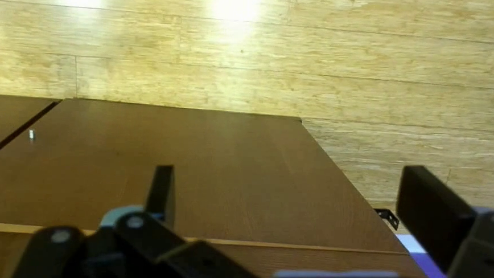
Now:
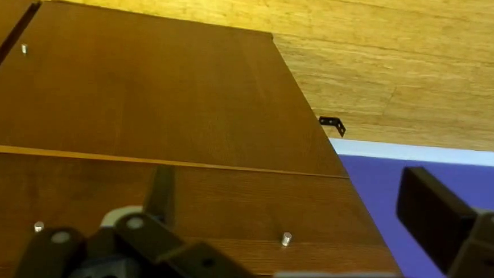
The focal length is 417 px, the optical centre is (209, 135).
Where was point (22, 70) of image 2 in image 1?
[24, 152]
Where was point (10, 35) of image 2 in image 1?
[23, 126]
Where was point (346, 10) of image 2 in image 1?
[377, 88]
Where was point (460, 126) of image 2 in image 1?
out of view
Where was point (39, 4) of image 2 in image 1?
[60, 101]
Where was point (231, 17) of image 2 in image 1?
[255, 104]
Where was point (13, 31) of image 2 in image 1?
[27, 122]
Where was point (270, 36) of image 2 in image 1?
[298, 119]
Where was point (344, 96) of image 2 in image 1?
[391, 183]
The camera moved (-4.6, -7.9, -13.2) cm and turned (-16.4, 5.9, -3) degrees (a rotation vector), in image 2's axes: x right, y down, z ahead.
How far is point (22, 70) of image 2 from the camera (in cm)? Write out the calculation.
Match in image 1: (24, 152)
Lens distortion: small
Without the rotation = (24, 152) rotated by (16.4, -5.9, 3) degrees = (-35, 16)
Disparity in x = -35 - 22 = -57 px
Pixels from centre = -35 - 209 = -244 px
Depth = (focal length · move right - pixels from centre · move ahead) / disparity = (417 · (-4.6) - (-244) · (-13.2)) / (-57) = (-1918.2 - 3220.8) / (-57) = -5139 / (-57) = 90.2 cm
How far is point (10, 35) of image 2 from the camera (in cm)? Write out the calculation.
Match in image 1: (23, 126)
Lens distortion: small
Without the rotation = (23, 126) rotated by (16.4, -5.9, 3) degrees = (-39, -14)
Disparity in x = -39 - 10 = -49 px
Pixels from centre = -39 - 209 = -248 px
Depth = (focal length · move right - pixels from centre · move ahead) / disparity = (417 · (-4.6) - (-248) · (-13.2)) / (-49) = (-1918.2 - 3273.6) / (-49) = -5191.8 / (-49) = 106.0 cm
